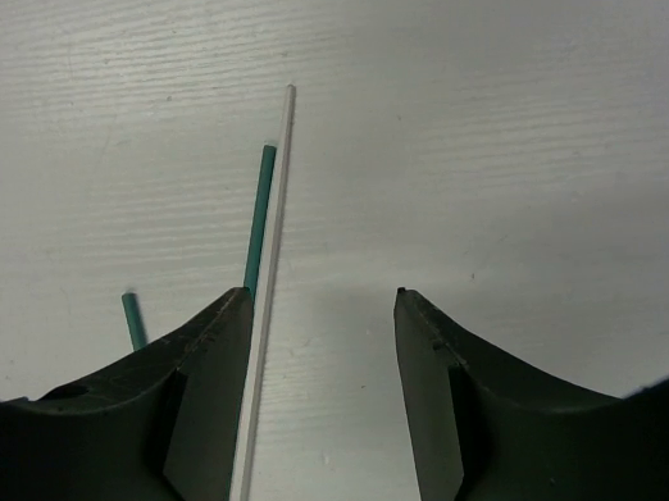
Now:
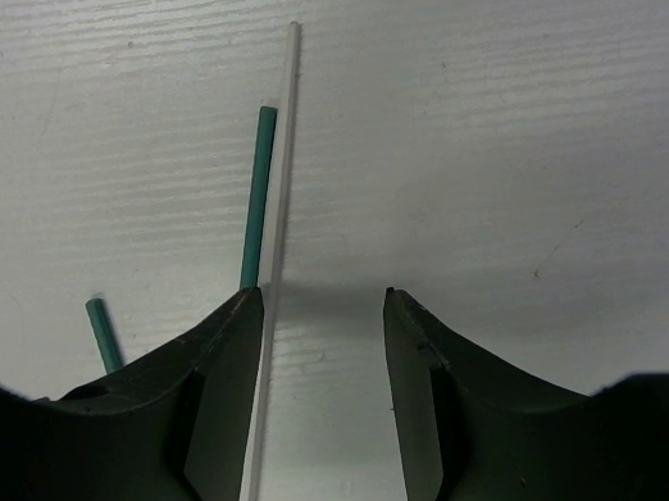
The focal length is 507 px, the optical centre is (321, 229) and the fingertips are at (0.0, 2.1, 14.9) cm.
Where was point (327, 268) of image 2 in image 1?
[312, 269]
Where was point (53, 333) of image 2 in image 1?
[93, 321]
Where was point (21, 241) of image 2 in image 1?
[74, 246]
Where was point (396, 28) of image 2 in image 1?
[365, 91]
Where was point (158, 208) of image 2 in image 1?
[183, 221]
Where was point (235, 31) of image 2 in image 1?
[246, 90]
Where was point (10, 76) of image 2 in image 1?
[77, 119]
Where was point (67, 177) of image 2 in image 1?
[114, 196]
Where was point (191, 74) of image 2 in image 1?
[213, 121]
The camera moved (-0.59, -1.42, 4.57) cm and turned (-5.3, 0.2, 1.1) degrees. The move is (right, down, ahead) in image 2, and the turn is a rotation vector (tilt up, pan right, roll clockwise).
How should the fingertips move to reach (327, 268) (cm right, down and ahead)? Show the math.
In image 1: (312, 269)
Lens distortion: small
Without the rotation = (312, 269) rotated by (5.3, -0.2, -1.1) degrees = (311, 222)
Disparity in y = 222 − 268 = -46 px
Pixels from centre = 222 − 229 = -7 px
Depth = (focal length × move down − pixels from centre × move ahead) / disparity = (507 × (-1.42) − (-7) × 4.57) / (-46) = (-719.94 − (-31.99)) / (-46) = -687.95 / (-46) = 15.0 cm
Right of the camera = (x − centre x) × depth / focal length = (327 − 321) × 15.0 / 507 = 0.2 cm
Down from the camera = (y − centre y) × depth / focal length = (268 − 229) × 15.0 / 507 = 1.2 cm
From the fingertips = (right, down, depth) − fingertips = (0.2, 1.2, 15.0) − (0.0, 2.1, 14.9) = (0.2, -0.9, 0.1) cm
Is that point where the fingertips would close? maybe
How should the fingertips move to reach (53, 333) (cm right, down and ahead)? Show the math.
In image 1: (93, 321)
Lens distortion: small
Without the rotation = (93, 321) rotated by (5.3, -0.2, -1.1) degrees = (95, 278)
Disparity in y = 278 − 333 = -55 px
Pixels from centre = 278 − 229 = 49 px
Depth = (focal length × move down − pixels from centre × move ahead) / disparity = (507 × (-1.42) − 49 × 4.57) / (-55) = (-719.94 − 223.93) / (-55) = -943.87 / (-55) = 17.2 cm
Right of the camera = (x − centre x) × depth / focal length = (53 − 321) × 17.2 / 507 = -9.1 cm
Down from the camera = (y − centre y) × depth / focal length = (333 − 229) × 17.2 / 507 = 3.5 cm
From the fingertips = (right, down, depth) − fingertips = (-9.1, 3.5, 17.2) − (0.0, 2.1, 14.9) = (-9.1, 1.4, 2.3) cm
Is that point where the fingertips would close? no
